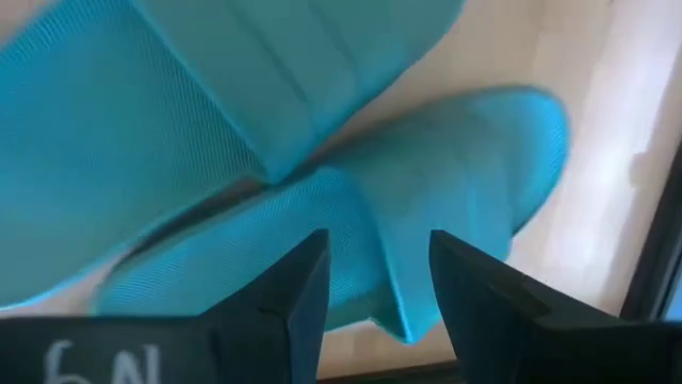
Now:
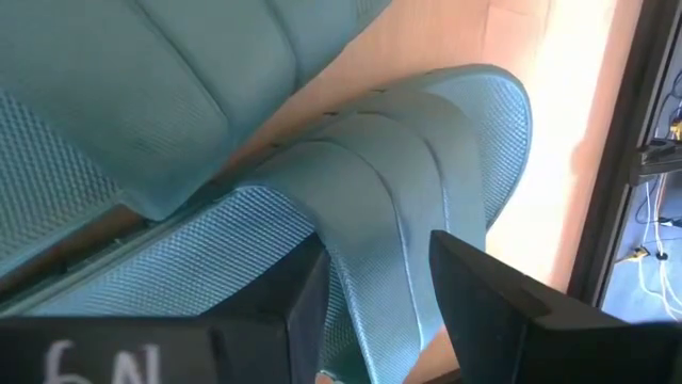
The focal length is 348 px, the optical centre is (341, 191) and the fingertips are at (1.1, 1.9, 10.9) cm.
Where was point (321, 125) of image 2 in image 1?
[385, 128]
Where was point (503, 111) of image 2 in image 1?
[539, 129]
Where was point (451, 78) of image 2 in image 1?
[492, 98]
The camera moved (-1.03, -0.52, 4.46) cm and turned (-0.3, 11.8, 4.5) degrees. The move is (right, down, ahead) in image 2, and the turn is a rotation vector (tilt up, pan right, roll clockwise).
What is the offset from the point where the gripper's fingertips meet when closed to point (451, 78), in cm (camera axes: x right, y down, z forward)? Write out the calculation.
Match in image 1: (492, 98)
Lens distortion: small
Without the rotation = (492, 98) rotated by (0.3, -11.8, -4.5) degrees = (406, 94)
Shift in x = 406 - 451 = -45 px
Pixels from centre = 406 - 341 = 65 px
Depth = (focal length · move right - pixels from centre · move ahead) / shift = (348 · (-1.03) - 65 · 4.46) / (-45) = (-358.44 - 289.9) / (-45) = -648.34 / (-45) = 14.4 cm
Right of the camera = (x - centre x) · depth / focal length = (451 - 341) · 14.4 / 348 = 4.6 cm
Down from the camera = (y - centre y) · depth / focal length = (78 - 191) · 14.4 / 348 = -4.7 cm
From the fingertips = (right, down, depth) - fingertips = (4.6, -4.7, 14.4) - (1.1, 1.9, 10.9) = (3.5, -6.6, 3.5) cm
Between the fingers? no
